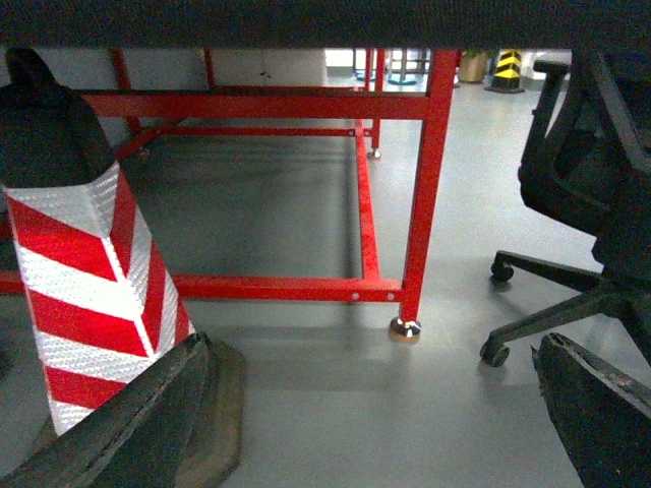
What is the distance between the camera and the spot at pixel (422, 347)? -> 97.1 centimetres.
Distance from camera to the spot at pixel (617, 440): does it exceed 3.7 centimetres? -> Yep.
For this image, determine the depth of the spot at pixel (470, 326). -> 102.9 centimetres.
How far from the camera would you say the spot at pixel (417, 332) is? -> 99.0 centimetres.
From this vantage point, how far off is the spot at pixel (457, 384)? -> 87.9 centimetres.
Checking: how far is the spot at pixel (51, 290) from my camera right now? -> 54.1 centimetres.
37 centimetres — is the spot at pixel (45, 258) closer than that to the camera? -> Nope.
